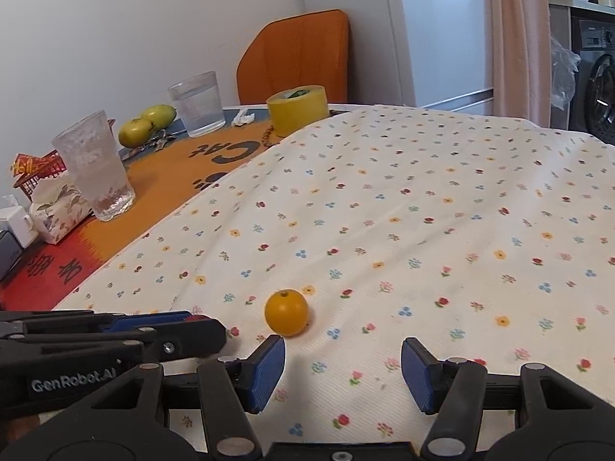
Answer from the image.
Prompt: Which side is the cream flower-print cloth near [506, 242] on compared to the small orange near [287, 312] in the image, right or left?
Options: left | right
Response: right

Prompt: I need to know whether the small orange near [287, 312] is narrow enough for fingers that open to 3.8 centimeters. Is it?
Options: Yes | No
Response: Yes

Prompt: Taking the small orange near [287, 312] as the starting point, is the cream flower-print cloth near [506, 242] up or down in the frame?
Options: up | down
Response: up

